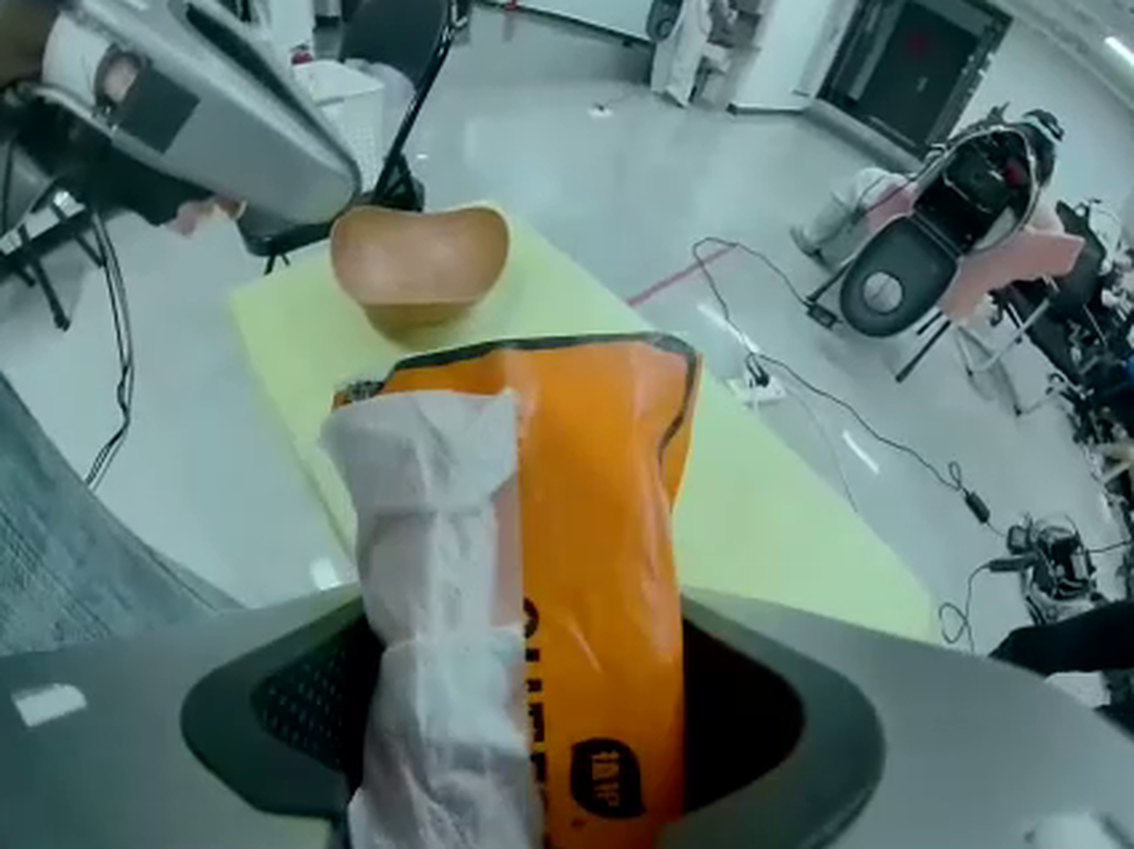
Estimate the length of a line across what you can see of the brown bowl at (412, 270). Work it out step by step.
Real size ≈ 22.2 cm
Opposite edges: (334, 269), (502, 269)
Apparent size = 502 − 334 = 168 px
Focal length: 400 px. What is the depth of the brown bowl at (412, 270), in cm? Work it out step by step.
Distance from the camera = focal length × real size ÷ apparent size = 400 × 22.2 ÷ 168 = 52.9 cm
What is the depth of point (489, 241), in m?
0.546
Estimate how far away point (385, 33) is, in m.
0.681
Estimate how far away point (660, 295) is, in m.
1.325
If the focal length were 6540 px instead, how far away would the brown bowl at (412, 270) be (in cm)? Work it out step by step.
Distance from the camera = focal length × real size ÷ apparent size = 6540 × 22.2 ÷ 168 = 864.2 cm
